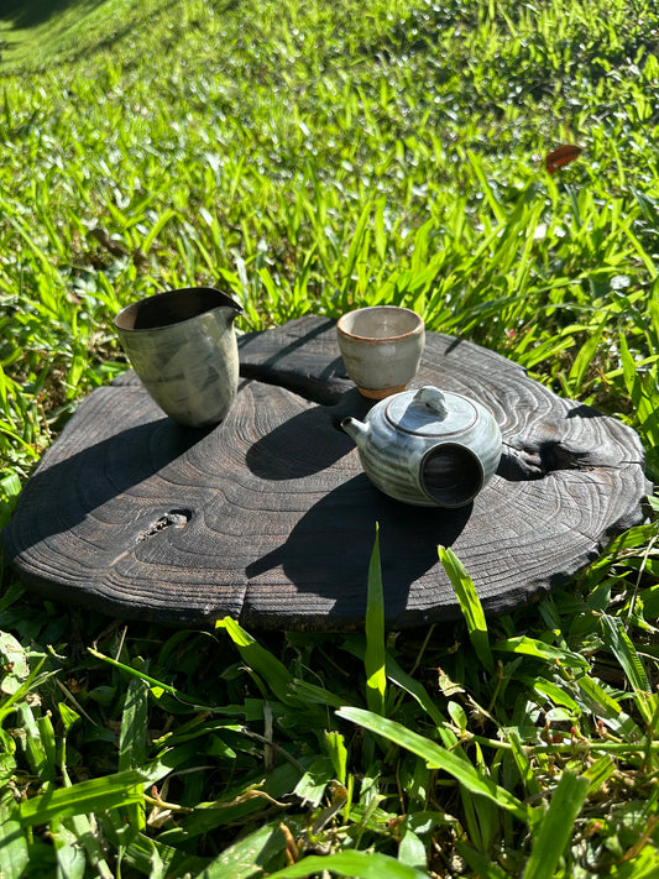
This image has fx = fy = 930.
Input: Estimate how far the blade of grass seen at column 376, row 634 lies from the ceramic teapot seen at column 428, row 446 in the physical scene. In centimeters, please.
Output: 11.9 cm
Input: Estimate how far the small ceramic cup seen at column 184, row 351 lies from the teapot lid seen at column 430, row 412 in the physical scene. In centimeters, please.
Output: 18.8 cm
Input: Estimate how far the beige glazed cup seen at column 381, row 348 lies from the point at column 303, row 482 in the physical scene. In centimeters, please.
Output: 11.4 cm
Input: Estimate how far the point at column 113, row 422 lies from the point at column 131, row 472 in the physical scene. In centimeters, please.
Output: 8.1 cm
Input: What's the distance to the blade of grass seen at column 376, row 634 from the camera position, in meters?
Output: 0.530 m
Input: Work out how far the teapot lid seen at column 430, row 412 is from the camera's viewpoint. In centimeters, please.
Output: 58.9 cm
